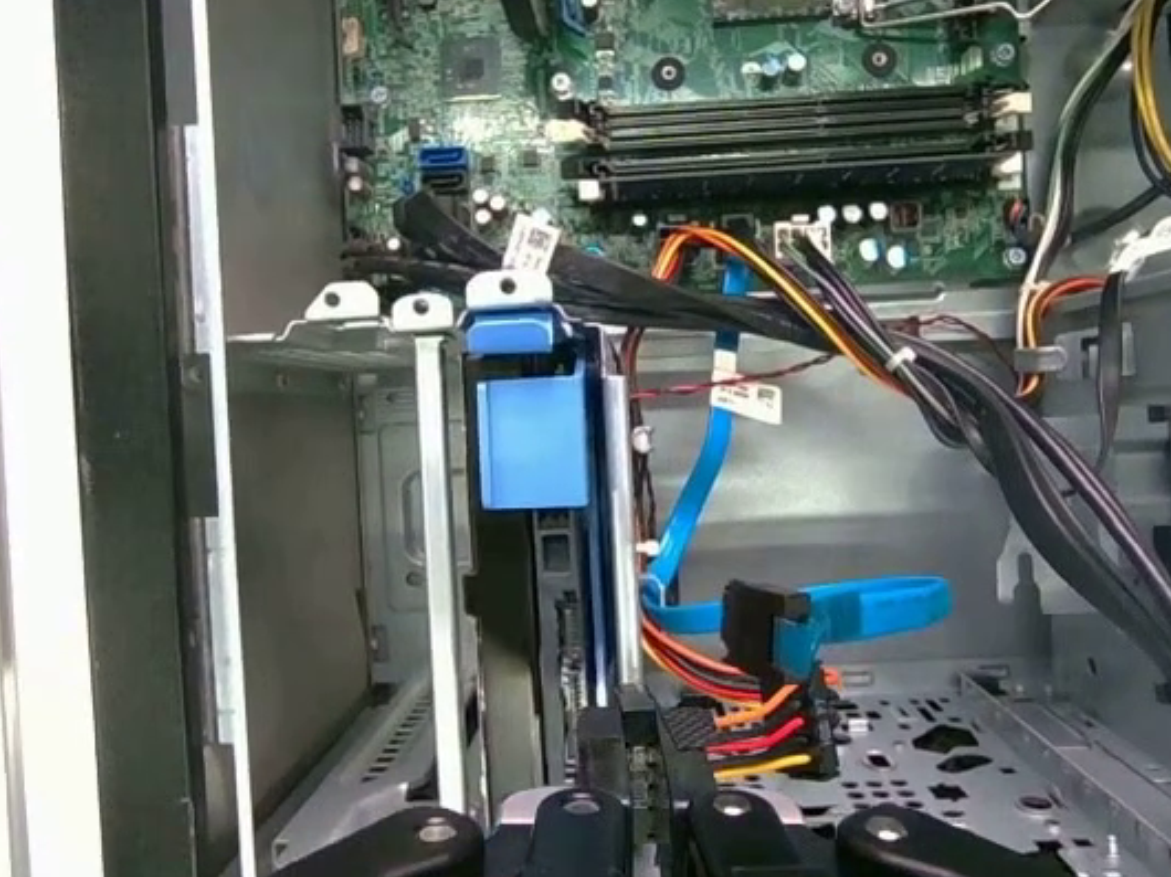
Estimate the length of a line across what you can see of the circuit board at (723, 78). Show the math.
Physical size ~ 24.1 cm
Edge pixels: (341, 78), (1019, 78)
Size in pixels = 1019 - 341 = 678 px
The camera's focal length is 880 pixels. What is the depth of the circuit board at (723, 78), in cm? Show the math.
Depth = focal length * physical size / size in pixels = 880 * 24.1 / 678 = 31.3 cm
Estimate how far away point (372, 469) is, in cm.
33.2
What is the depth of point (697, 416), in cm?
33.1
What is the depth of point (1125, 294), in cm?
24.5
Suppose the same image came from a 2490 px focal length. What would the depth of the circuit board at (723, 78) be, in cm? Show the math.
Depth = focal length * physical size / size in pixels = 2490 * 24.1 / 678 = 88.5 cm
